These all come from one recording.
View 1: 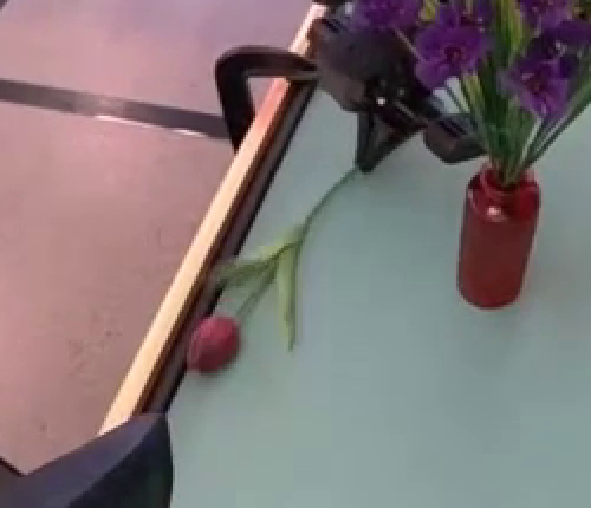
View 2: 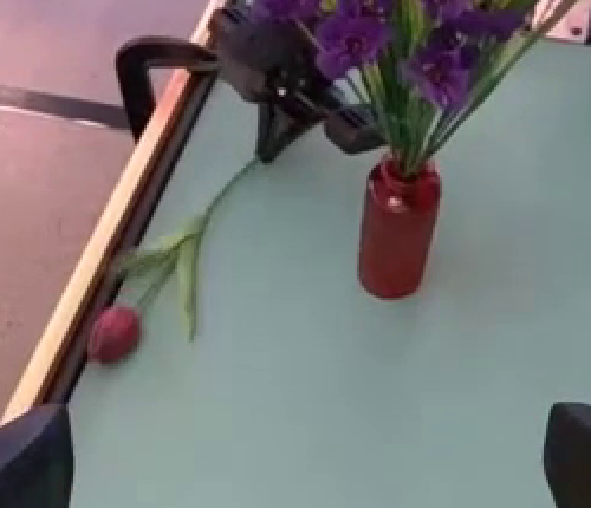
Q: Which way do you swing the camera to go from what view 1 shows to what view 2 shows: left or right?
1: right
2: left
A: 1
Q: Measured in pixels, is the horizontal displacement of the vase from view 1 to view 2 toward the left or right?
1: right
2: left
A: 2
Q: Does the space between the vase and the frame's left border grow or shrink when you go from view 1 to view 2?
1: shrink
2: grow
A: 1
